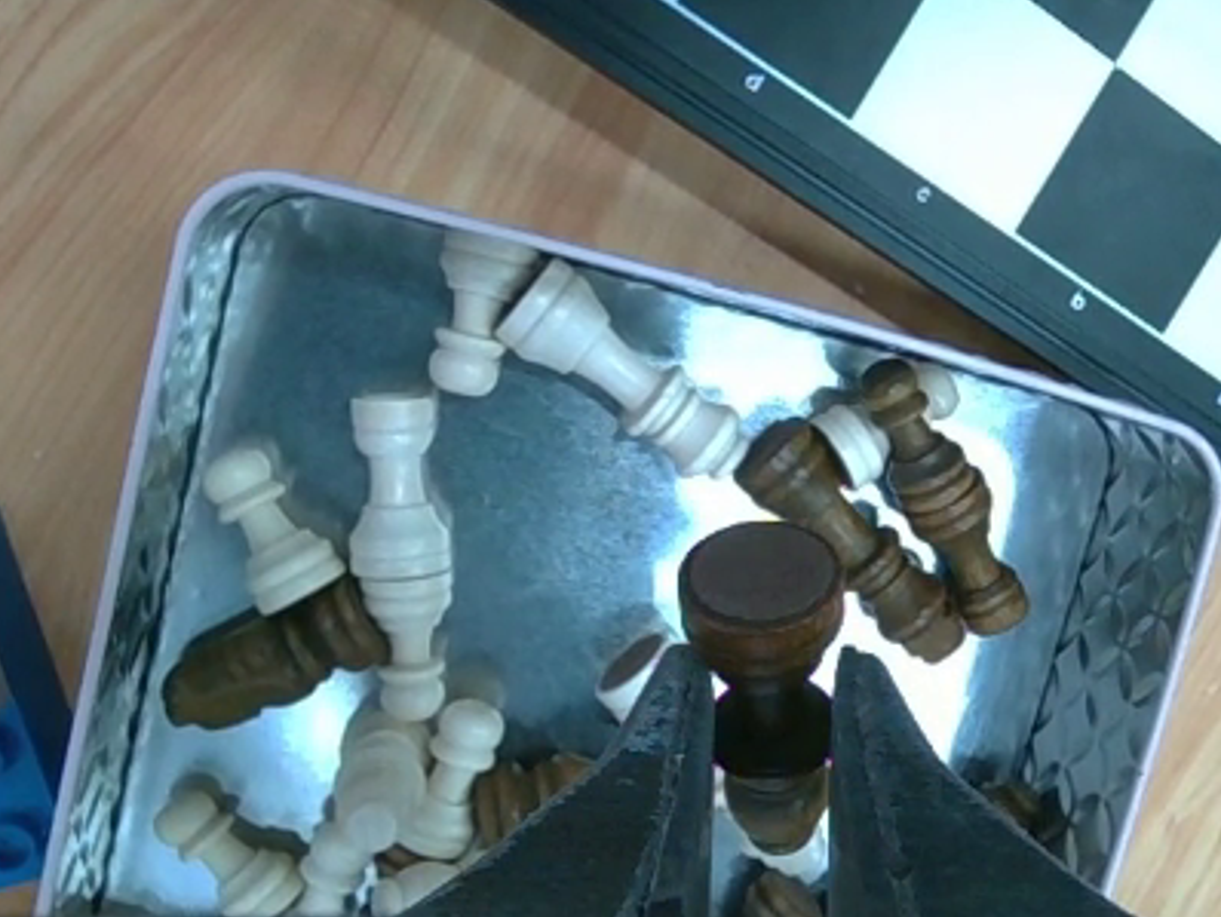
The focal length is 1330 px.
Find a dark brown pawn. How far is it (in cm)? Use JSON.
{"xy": [943, 495], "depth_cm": 24.2}
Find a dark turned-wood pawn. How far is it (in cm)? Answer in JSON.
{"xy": [265, 657], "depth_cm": 22.8}
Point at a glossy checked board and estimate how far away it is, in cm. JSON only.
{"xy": [1161, 38], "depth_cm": 23.9}
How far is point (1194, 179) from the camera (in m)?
0.245
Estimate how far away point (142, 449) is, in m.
0.189
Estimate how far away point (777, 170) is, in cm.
22.9
